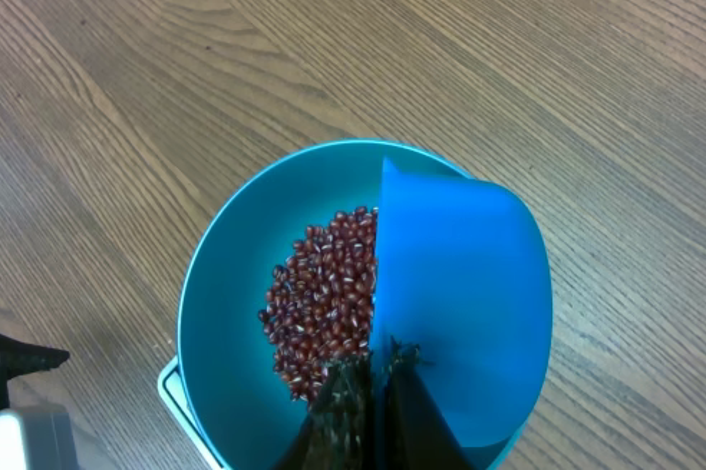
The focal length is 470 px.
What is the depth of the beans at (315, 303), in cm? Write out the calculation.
True size ≈ 9.6 cm
Opposite edges: (307, 400), (323, 227)
Size in the image = sqrt((323 - 307)^2 + (400 - 227)^2) = 174 px
Distance = focal length * true size / size in the image = 470 * 9.6 / 174 = 25.9 cm
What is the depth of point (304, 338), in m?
0.257
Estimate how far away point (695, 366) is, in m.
0.271
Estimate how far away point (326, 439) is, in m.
0.061
